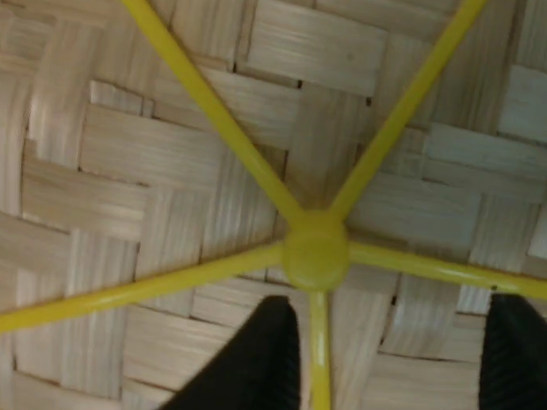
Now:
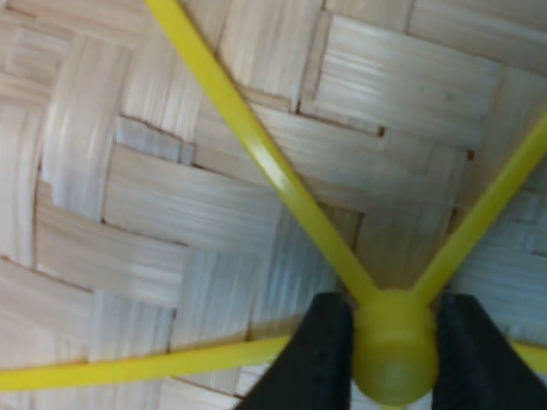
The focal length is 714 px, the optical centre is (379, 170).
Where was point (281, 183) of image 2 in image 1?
moved
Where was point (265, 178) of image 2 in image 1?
moved
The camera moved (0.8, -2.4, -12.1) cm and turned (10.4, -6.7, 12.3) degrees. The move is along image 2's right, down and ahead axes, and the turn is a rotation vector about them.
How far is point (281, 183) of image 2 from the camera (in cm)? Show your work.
Same point in image 1: it moved, so can't triangulate
Estimated depth ≈ 12.1 cm
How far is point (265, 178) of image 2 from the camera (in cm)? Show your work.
Same point in image 1: it moved, so can't triangulate
Estimated depth ≈ 12.3 cm
